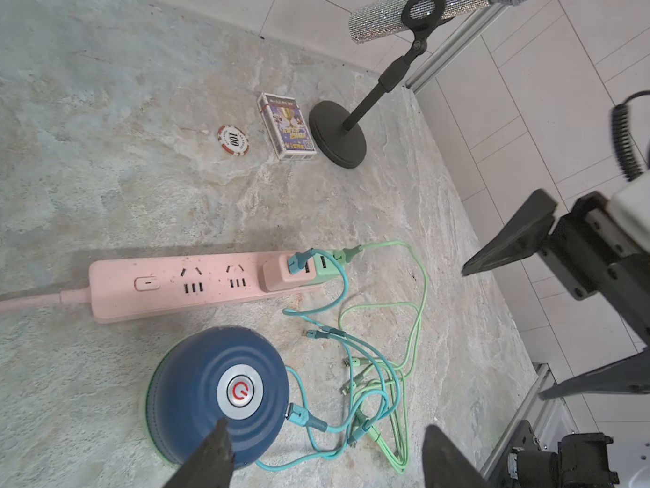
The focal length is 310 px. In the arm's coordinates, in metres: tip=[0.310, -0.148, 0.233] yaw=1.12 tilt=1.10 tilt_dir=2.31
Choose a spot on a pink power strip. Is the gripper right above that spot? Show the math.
Pink power strip: at (164, 284)
Spot straight below the gripper: (165, 440)
Error right in the picture ≈ -0.032 m
Error up in the picture ≈ 0.107 m
Picture right, in the arm's axes = (cos(yaw), sin(yaw)) = (cos(1.12), sin(1.12)) = (0.436, 0.900)
Picture up, in the arm's axes = (-sin(yaw), cos(yaw)) = (-0.900, 0.436)
Move = error right × picture right + error up × picture up = -0.032 × (0.436, 0.900) + 0.107 × (-0.900, 0.436) = (-0.110, 0.018) m
Target = tip + move = (0.310, -0.148) + (-0.110, 0.018) = (0.200, -0.130) m
Distance to move = √((-0.110)² + 0.018²) = 0.111 m
Lined up (within 0.02 m)? 0.111 ≥ 0.02, so no
